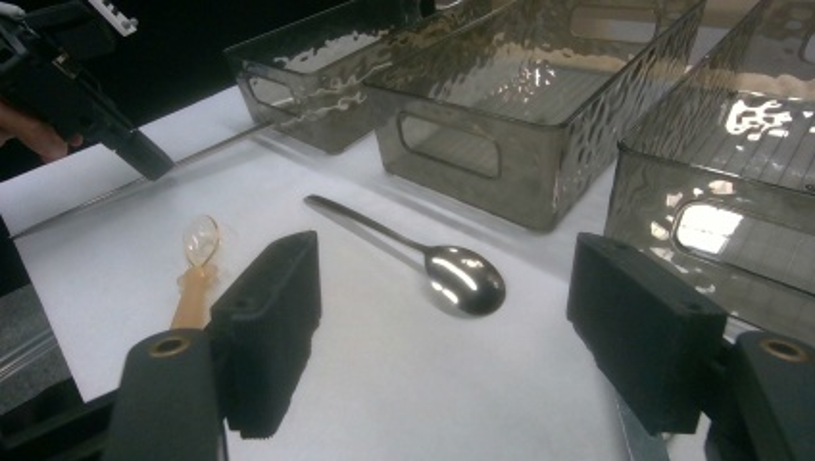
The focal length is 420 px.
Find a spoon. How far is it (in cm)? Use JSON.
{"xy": [202, 235], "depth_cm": 31.7}
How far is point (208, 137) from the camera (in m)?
0.448
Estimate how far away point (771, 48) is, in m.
0.330
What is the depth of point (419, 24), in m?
0.390
